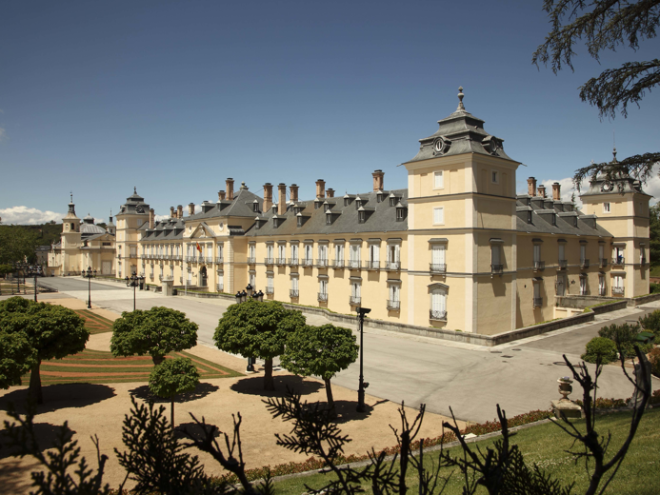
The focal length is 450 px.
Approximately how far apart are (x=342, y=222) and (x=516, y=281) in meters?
15.3

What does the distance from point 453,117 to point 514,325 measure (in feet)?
48.9

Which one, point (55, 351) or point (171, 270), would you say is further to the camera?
point (171, 270)

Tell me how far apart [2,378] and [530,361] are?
21.9m

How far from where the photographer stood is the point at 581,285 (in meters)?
42.0

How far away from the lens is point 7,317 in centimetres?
1561

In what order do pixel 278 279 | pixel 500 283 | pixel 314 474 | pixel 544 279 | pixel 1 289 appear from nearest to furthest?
pixel 314 474
pixel 500 283
pixel 544 279
pixel 278 279
pixel 1 289

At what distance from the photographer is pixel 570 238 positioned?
134 feet

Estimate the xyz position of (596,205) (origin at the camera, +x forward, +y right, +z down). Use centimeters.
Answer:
(4687, 2769, -440)

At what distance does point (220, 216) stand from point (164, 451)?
5042cm

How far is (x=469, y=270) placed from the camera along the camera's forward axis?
2859 cm

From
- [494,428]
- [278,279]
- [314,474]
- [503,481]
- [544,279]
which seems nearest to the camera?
[503,481]

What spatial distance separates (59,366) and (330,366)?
1487 cm

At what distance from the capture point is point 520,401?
17119 mm

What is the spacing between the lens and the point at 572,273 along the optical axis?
1618 inches

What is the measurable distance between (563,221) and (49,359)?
4275 cm

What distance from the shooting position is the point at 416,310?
31.6 metres

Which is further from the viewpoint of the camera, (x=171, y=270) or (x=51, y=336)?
(x=171, y=270)

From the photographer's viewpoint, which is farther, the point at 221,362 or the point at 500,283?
the point at 500,283

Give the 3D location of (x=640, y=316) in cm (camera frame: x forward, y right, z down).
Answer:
(3630, 2500, 556)

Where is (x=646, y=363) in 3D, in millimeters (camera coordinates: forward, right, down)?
(3158, 2215, 811)

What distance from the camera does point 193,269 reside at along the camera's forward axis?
58960 millimetres

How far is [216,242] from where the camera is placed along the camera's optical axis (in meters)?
53.5
